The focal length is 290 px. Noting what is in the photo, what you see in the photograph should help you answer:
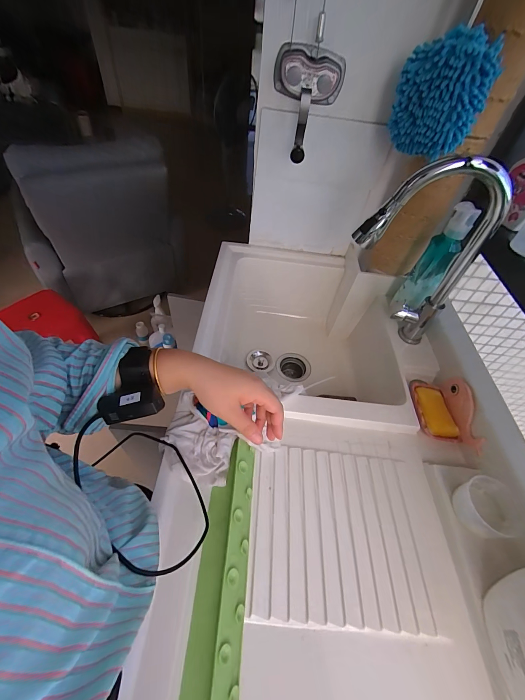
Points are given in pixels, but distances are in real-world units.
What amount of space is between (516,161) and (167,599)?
3.360 feet

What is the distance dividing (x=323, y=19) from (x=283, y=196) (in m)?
0.344

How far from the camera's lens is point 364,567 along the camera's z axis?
470mm

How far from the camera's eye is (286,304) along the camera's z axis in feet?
3.324

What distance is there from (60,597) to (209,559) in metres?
0.296

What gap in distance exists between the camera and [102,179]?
43.98 inches

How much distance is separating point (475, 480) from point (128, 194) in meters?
1.428

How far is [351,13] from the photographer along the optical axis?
54.7 centimetres

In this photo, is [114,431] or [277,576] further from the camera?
[114,431]

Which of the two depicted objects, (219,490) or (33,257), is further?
(33,257)

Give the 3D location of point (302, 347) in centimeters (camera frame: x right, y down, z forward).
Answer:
(13.7, -1.2, 103.5)

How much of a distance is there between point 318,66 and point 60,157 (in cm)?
99.0

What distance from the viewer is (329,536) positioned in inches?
19.34

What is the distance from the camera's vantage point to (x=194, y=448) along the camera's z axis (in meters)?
0.514

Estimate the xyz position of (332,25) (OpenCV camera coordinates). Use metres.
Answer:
(0.136, -0.635, 0.551)

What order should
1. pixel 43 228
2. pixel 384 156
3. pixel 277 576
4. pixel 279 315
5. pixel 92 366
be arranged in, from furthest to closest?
1. pixel 43 228
2. pixel 279 315
3. pixel 384 156
4. pixel 277 576
5. pixel 92 366

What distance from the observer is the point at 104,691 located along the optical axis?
0.209 meters

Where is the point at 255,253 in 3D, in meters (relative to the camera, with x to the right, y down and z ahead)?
(-0.023, -0.303, 0.908)

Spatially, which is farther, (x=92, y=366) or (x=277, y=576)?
(x=277, y=576)

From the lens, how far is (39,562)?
0.175 metres

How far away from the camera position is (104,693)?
0.684 ft

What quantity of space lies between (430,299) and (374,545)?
50.7 cm

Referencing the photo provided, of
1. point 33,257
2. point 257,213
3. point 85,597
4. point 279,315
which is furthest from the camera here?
point 33,257
